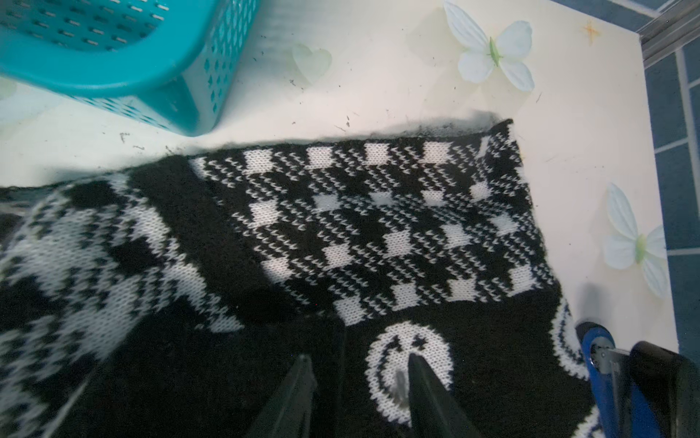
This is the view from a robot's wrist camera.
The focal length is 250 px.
Say which is more distant from the camera: the point at (544, 354) or the teal basket located at (113, 75).
Answer:
The point at (544, 354).
By what amount is the point at (627, 249) deeper than the point at (440, 223)?
Answer:
0.072m.
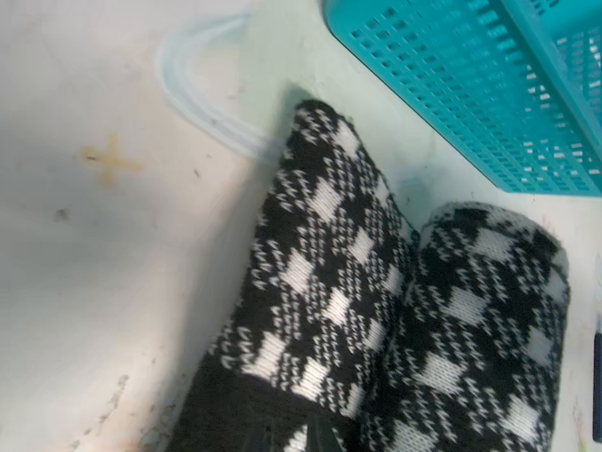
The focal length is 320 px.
Say which is more distant from the camera: the point at (164, 381) or the basket located at (485, 60).
Answer:
The basket located at (485, 60).
By what amount is the point at (578, 434) deeper than the point at (122, 13)?
Answer:
0.310m.
